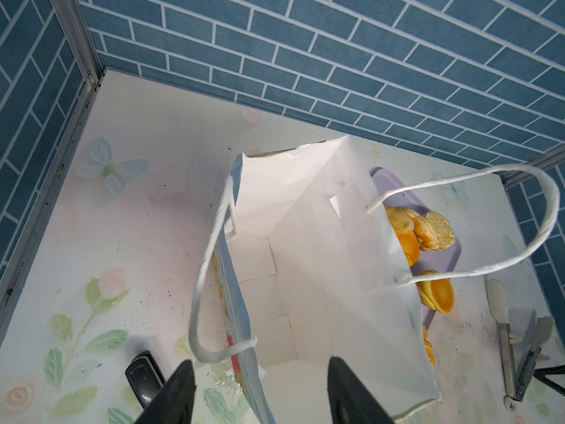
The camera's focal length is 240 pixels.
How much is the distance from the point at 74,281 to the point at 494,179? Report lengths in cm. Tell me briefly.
The point at 74,281 and the point at 494,179 sit about 109.9 cm from each other.
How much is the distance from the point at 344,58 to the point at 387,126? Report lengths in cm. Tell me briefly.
The point at 344,58 and the point at 387,126 sit about 22.5 cm from each other.
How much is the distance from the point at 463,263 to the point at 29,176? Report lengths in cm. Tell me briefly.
The point at 463,263 and the point at 29,176 sit about 91.4 cm from each other.
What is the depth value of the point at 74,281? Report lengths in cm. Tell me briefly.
The point at 74,281 appears at a camera distance of 33.0 cm.
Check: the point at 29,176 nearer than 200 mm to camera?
No
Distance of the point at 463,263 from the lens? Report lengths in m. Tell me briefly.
The point at 463,263 sits 0.623 m from the camera.
